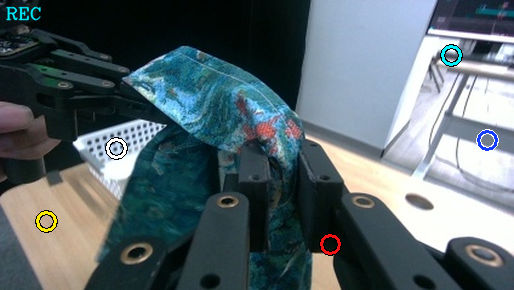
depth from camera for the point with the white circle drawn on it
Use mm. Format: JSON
{"answer_mm": 528}

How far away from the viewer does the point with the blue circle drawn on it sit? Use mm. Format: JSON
{"answer_mm": 1559}

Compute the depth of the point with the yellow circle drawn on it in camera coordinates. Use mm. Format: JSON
{"answer_mm": 396}

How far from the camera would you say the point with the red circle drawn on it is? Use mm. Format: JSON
{"answer_mm": 78}

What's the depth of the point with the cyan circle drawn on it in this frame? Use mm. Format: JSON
{"answer_mm": 1430}

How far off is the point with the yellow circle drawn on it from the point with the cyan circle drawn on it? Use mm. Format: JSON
{"answer_mm": 1831}

